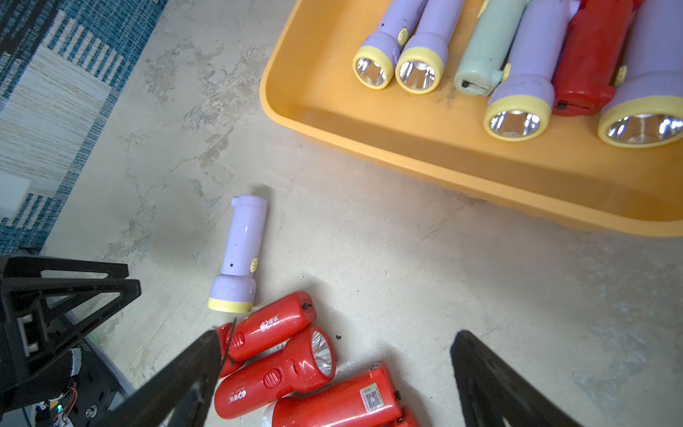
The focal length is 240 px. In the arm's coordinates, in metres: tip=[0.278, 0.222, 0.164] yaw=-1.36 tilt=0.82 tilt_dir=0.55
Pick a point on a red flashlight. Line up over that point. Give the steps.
Red flashlight: pixel (300, 368)
Going straight down, the gripper lands at: (390, 315)
Offset right in the image ≈ -0.074 m
Offset up in the image ≈ -0.039 m
Image right, in the arm's axes = (cos(yaw), sin(yaw)) = (cos(-1.36), sin(-1.36)) = (0.209, -0.978)
Image up, in the arm's axes = (-sin(yaw), cos(yaw)) = (0.978, 0.209)
Move = offset right * image right + offset up * image up = -0.074 * (0.209, -0.978) + (-0.039) * (0.978, 0.209) = (-0.054, 0.064) m
New position = tip + move = (0.278, 0.222) + (-0.054, 0.064) = (0.224, 0.286) m
Distance to move = sqrt((-0.054)^2 + 0.064^2) = 0.084 m
Lined up before the move (within 0.02 m)? 0.084 >= 0.02, so no
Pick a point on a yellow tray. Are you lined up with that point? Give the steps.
Yellow tray: pixel (589, 184)
Going straight down, the gripper lands at: (390, 315)
Offset right in the image ≈ 0.170 m
Offset up in the image ≈ 0.102 m
Image right, in the arm's axes = (cos(yaw), sin(yaw)) = (cos(-1.36), sin(-1.36)) = (0.209, -0.978)
Image up, in the arm's axes = (-sin(yaw), cos(yaw)) = (0.978, 0.209)
Move = offset right * image right + offset up * image up = 0.170 * (0.209, -0.978) + 0.102 * (0.978, 0.209) = (0.135, -0.145) m
New position = tip + move = (0.278, 0.222) + (0.135, -0.145) = (0.413, 0.077) m
Distance to move = sqrt(0.135^2 + (-0.145)^2) = 0.198 m
Lined up (within 0.02 m)? 0.198 >= 0.02, so no
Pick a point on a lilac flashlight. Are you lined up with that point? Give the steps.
Lilac flashlight: pixel (233, 288)
Going straight down, the gripper lands at: (390, 315)
Offset right in the image ≈ -0.157 m
Offset up in the image ≈ 0.021 m
Image right, in the arm's axes = (cos(yaw), sin(yaw)) = (cos(-1.36), sin(-1.36)) = (0.209, -0.978)
Image up, in the arm's axes = (-sin(yaw), cos(yaw)) = (0.978, 0.209)
Move = offset right * image right + offset up * image up = -0.157 * (0.209, -0.978) + 0.021 * (0.978, 0.209) = (-0.012, 0.158) m
New position = tip + move = (0.278, 0.222) + (-0.012, 0.158) = (0.266, 0.380) m
Distance to move = sqrt((-0.012)^2 + 0.158^2) = 0.158 m
Lined up (within 0.02 m)? 0.158 >= 0.02, so no
